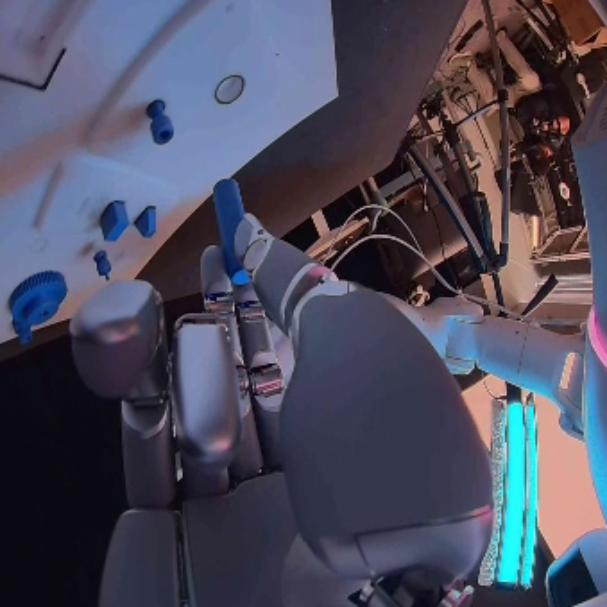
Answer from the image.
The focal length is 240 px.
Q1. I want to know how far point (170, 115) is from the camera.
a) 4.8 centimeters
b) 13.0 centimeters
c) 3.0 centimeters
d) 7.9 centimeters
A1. b

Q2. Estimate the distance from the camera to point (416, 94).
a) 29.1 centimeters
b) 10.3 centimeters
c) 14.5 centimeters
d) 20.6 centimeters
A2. a

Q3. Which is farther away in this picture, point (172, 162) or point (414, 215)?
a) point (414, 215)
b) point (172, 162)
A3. a

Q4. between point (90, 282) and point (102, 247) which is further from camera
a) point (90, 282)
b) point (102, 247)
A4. a

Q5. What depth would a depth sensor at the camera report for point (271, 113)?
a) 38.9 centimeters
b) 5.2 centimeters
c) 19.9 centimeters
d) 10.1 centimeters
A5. c

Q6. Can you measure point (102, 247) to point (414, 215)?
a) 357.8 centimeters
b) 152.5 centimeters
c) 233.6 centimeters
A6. b

